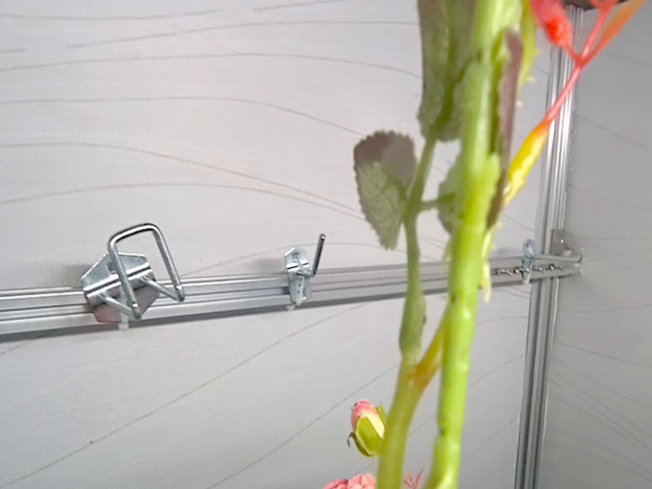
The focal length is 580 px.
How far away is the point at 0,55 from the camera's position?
542mm

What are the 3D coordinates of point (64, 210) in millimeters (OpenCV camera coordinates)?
(-225, -24, 571)

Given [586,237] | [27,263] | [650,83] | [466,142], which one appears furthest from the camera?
[586,237]

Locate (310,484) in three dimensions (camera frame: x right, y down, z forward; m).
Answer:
(-0.017, 0.289, 0.732)

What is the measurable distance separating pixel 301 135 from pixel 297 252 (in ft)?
0.425

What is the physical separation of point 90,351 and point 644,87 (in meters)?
0.779

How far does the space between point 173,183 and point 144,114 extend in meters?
0.063

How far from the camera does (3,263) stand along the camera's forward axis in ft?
1.803

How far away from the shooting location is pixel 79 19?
570 millimetres

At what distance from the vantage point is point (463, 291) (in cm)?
8.2

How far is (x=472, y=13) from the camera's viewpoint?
8.4 cm

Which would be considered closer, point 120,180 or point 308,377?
point 120,180

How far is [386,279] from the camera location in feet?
2.392

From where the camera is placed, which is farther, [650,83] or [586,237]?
[586,237]

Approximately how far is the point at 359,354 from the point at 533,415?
1.283ft

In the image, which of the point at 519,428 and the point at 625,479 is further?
the point at 519,428

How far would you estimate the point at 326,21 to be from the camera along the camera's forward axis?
27.14 inches

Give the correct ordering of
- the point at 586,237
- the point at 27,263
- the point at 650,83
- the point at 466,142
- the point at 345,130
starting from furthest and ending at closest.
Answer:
1. the point at 586,237
2. the point at 650,83
3. the point at 345,130
4. the point at 27,263
5. the point at 466,142

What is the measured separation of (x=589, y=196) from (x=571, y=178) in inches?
1.81

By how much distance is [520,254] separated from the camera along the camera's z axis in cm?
88.3

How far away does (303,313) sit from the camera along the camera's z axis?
70.9 centimetres

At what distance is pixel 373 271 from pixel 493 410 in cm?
34.9

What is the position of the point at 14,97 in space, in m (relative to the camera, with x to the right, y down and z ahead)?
(-0.249, -0.108, 0.548)
